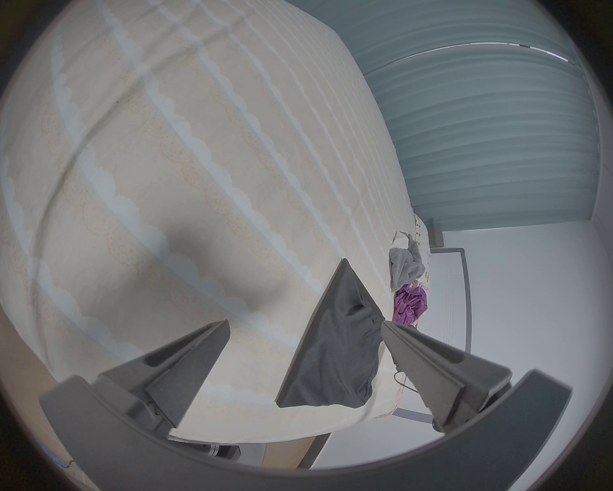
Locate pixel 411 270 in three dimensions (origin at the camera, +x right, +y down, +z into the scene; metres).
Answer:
(0.365, 0.082, 0.510)

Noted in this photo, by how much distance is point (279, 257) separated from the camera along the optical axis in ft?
0.580

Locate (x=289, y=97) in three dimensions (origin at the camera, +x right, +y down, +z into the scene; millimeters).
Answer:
(-25, -227, 199)

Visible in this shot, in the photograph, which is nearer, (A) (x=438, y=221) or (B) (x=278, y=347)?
(B) (x=278, y=347)

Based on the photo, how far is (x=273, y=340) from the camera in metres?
0.160

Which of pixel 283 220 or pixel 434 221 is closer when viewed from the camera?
pixel 283 220

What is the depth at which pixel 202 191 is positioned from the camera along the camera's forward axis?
0.118m

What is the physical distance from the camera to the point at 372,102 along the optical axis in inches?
27.08

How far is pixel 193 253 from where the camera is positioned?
0.112m

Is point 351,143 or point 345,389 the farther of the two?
point 351,143

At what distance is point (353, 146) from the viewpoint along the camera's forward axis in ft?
1.171

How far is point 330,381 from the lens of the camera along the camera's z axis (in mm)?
217

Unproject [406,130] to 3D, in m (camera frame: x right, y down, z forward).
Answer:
(0.831, -0.951, 1.054)

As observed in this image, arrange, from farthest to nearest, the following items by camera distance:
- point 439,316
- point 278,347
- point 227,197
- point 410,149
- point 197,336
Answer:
point 410,149 > point 439,316 > point 278,347 > point 227,197 > point 197,336

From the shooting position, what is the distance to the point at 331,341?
218 mm

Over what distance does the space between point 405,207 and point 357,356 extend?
0.935 meters

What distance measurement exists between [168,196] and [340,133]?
0.344 m

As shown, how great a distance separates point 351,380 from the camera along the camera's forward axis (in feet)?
0.870

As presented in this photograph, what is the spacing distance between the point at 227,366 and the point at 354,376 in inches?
10.85

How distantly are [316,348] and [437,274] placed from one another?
1.570 metres

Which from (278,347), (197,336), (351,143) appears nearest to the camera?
(197,336)

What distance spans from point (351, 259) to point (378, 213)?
22.6 centimetres

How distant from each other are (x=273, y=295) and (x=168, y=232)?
0.113 m
